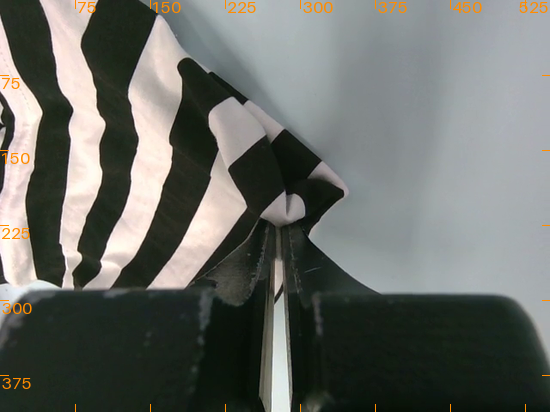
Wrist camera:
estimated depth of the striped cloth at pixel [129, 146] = 0.194 m
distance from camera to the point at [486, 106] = 0.115 m
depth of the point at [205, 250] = 0.192 m
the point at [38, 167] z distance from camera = 0.241 m
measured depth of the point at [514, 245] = 0.127 m
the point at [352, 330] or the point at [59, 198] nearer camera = the point at [352, 330]
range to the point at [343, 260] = 0.160 m
